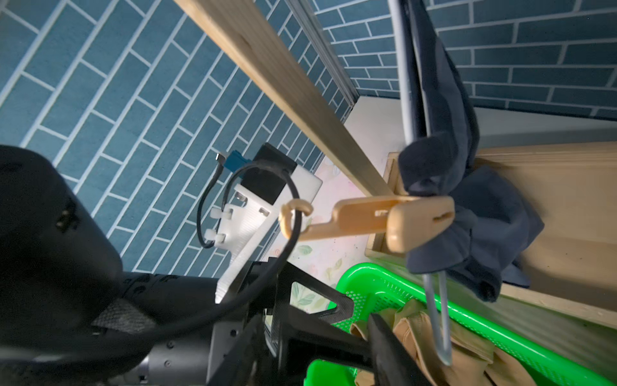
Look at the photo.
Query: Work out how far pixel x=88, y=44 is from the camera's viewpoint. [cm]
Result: 35.8
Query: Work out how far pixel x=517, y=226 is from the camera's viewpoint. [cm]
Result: 32.9
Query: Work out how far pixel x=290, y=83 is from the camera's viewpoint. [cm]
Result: 21.9
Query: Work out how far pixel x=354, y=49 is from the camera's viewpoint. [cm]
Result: 58.2
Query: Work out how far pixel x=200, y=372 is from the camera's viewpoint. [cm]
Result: 8.3
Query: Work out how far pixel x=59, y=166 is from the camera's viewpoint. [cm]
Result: 38.7
